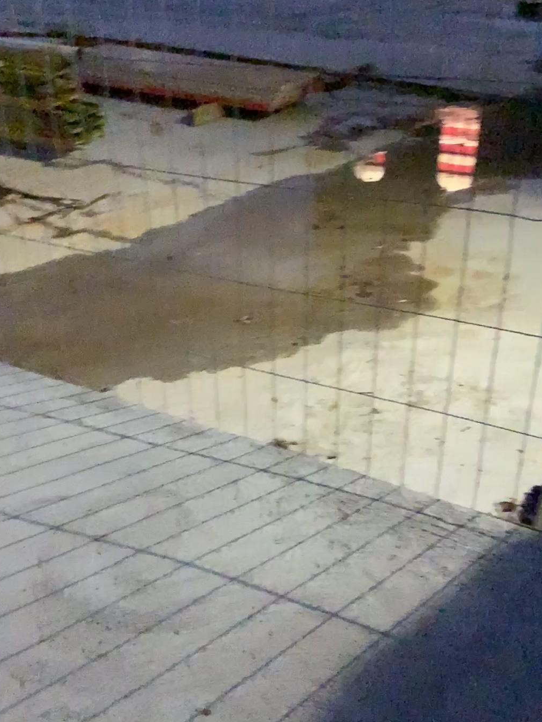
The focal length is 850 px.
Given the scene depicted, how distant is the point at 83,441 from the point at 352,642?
1140 millimetres

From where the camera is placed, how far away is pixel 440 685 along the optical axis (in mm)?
1757

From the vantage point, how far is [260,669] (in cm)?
181

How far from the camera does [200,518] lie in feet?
7.50

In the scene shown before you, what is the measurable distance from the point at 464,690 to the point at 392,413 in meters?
1.54

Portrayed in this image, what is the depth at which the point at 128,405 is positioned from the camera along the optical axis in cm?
290

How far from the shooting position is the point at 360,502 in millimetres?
2318

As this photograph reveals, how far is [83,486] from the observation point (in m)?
2.43

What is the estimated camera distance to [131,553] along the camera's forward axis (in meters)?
2.16

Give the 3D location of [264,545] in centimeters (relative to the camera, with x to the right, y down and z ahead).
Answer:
(-2, 48, 217)

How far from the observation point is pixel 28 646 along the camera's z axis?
189 centimetres

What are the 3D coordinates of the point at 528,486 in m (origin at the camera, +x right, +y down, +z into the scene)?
(0.84, 0.41, 2.82)

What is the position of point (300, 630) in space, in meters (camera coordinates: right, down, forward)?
(0.07, 0.61, 1.91)

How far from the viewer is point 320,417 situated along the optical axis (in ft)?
10.5
